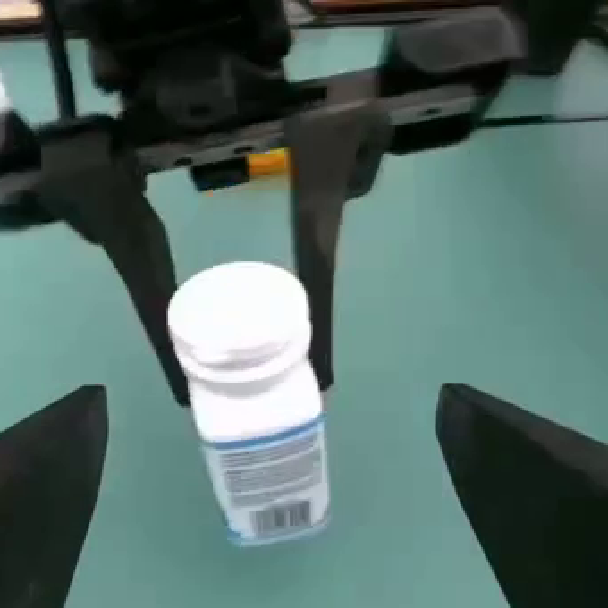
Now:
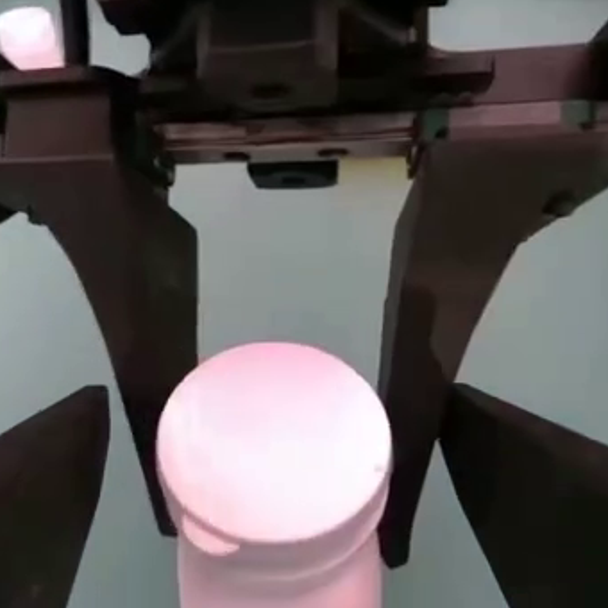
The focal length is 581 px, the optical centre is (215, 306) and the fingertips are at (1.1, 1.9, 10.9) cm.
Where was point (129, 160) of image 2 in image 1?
[123, 170]
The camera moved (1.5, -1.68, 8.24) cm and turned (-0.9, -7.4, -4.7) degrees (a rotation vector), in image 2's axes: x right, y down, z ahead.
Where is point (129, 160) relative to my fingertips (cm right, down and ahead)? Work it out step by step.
Same point in image 1: (123, 170)
Lens distortion: small
Corrected for the turn = (123, 170) rotated by (0.9, 7.4, 4.7) degrees = (210, 158)
Parallax in x = 210 - 129 = 81 px
Pixels from centre = 210 - 215 = -5 px
Depth = (focal length * move right - pixels from centre * move ahead) / parallax = (581 * 1.5 - (-5) * 8.24) / 81 = (871.5 - (-41.2)) / 81 = 912.7 / 81 = 11.3 cm
Right of the camera = (x - centre x) * depth / focal length = (129 - 215) * 11.3 / 581 = -1.7 cm
Down from the camera = (y - centre y) * depth / focal length = (160 - 306) * 11.3 / 581 = -2.8 cm
Offset = (right, down, depth) - fingertips = (-1.7, -2.8, 11.3) - (1.1, 1.9, 10.9) = (-2.8, -4.7, 0.4) cm
Between the fingers? no
